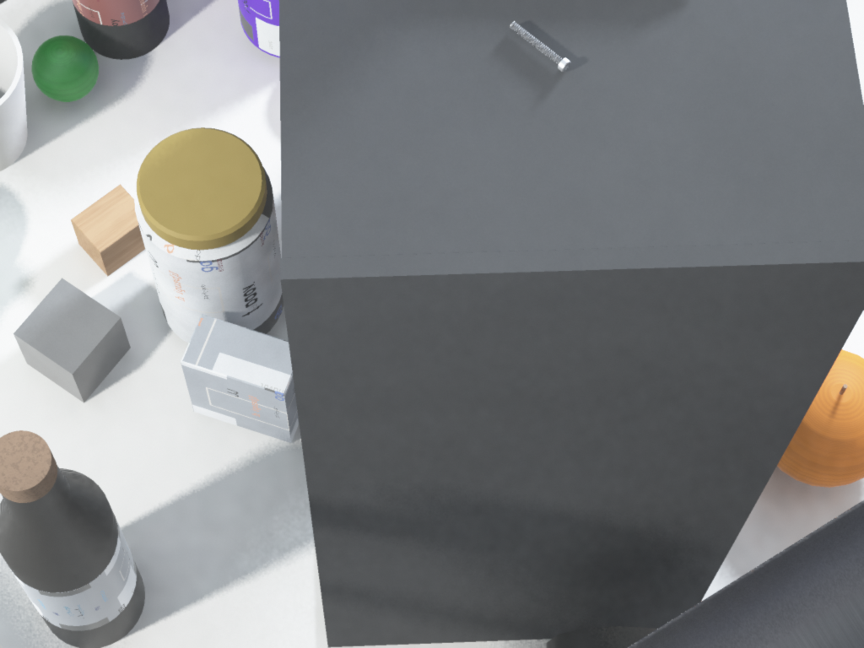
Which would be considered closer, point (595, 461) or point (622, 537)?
point (595, 461)

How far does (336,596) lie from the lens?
37.61 inches

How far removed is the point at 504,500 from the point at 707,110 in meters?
0.251

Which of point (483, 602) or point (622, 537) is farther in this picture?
point (483, 602)

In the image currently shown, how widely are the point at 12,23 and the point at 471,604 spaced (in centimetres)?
52.3

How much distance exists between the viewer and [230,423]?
1.103m

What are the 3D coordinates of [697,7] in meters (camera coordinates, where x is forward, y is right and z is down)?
(0.656, 0.096, -0.114)

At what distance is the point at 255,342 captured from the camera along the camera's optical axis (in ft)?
3.422

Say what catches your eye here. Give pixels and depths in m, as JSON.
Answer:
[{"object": "ball", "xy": [65, 68], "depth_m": 1.161}, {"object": "box", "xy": [241, 378], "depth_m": 1.034}]

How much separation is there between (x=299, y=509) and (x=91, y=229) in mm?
216

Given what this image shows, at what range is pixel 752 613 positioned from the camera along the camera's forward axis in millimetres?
513

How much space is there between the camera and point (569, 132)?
0.634 m

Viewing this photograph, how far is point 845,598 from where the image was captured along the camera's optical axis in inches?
19.70

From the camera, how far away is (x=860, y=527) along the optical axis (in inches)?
20.17

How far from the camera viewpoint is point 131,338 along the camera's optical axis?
112.7cm

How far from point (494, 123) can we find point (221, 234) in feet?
1.250

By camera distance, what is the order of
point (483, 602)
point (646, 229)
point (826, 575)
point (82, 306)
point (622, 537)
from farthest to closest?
point (82, 306) → point (483, 602) → point (622, 537) → point (646, 229) → point (826, 575)

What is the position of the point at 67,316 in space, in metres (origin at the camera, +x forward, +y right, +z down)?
(1.083, -0.216, -0.004)
